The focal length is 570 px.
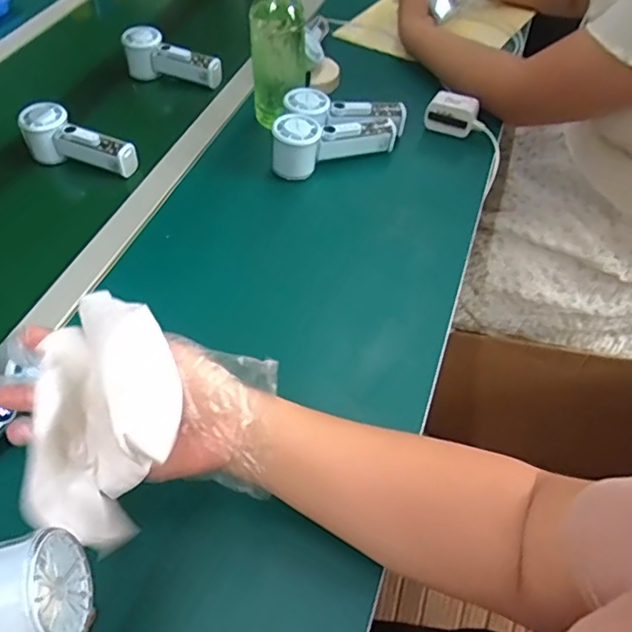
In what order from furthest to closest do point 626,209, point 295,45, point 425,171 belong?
point 626,209
point 425,171
point 295,45

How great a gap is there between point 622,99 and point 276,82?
402 millimetres

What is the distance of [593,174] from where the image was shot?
82.0 cm

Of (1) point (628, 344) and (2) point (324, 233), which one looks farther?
(1) point (628, 344)

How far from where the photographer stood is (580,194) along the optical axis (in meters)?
0.854

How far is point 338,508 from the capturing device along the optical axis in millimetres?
394

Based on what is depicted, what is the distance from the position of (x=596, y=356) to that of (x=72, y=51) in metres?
1.115

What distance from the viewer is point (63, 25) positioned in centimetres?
107.5

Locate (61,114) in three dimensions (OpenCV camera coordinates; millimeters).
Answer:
(-317, -251, 685)

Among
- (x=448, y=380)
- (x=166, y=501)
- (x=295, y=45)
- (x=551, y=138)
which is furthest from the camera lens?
(x=448, y=380)

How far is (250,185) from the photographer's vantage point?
69.2 centimetres

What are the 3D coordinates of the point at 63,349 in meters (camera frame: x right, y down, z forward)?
(-0.166, 0.022, 0.372)

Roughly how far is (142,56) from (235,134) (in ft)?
0.747

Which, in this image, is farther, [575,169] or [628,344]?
[628,344]

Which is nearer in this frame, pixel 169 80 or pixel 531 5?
pixel 169 80

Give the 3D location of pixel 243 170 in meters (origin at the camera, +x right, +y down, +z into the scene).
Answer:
(-0.090, -0.181, 0.698)

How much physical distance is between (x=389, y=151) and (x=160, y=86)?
1.256 ft

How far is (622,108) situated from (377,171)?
29.2 cm

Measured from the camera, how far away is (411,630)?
24.22 inches

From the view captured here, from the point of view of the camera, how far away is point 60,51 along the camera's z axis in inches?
42.54

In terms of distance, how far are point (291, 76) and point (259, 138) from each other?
8.8 cm

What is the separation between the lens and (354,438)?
15.97 inches

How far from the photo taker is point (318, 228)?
71.0 centimetres
